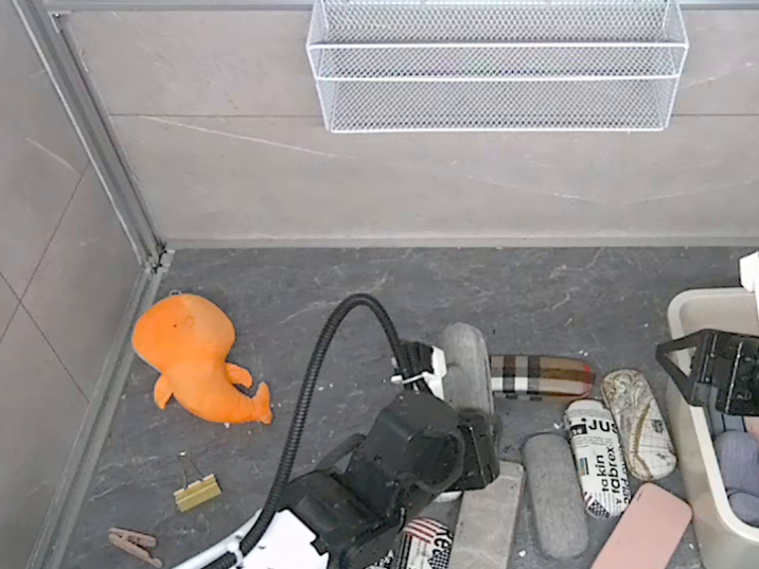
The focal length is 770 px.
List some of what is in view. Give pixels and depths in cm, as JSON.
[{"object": "pink flat case", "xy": [643, 537], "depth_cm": 90.2}, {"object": "grey fabric case", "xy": [560, 516], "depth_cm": 90.4}, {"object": "map print glasses case", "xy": [648, 442], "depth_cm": 97.0}, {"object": "newspaper print case", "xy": [606, 484], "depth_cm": 93.3}]
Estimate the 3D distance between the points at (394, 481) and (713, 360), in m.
0.281
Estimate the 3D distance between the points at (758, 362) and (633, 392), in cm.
37.8
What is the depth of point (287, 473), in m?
0.573
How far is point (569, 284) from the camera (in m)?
1.181
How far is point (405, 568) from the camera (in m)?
0.859
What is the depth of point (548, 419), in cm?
102.8
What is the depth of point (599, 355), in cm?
110.2
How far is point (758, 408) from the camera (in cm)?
64.6
